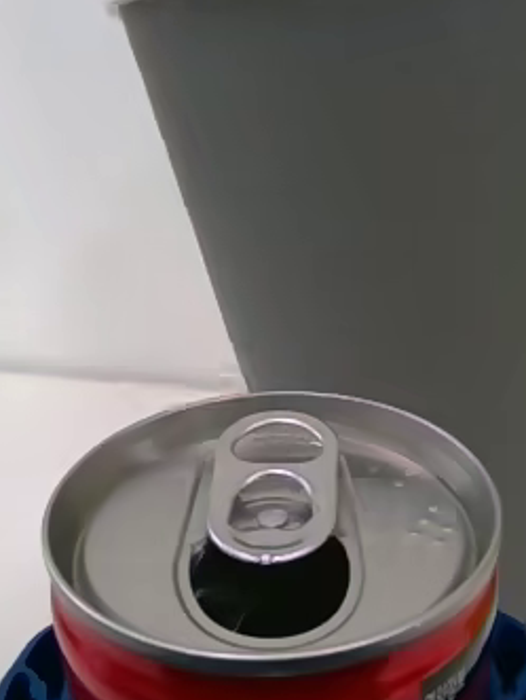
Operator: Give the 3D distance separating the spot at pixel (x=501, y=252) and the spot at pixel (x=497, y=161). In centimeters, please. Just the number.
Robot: 2.5
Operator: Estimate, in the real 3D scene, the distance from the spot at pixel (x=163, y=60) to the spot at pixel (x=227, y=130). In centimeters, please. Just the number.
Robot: 2.8
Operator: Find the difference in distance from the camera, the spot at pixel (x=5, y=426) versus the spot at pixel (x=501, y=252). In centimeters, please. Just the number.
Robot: 34.0
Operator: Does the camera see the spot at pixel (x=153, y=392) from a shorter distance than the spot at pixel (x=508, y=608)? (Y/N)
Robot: N
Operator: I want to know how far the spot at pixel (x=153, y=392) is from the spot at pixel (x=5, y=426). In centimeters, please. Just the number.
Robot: 10.1
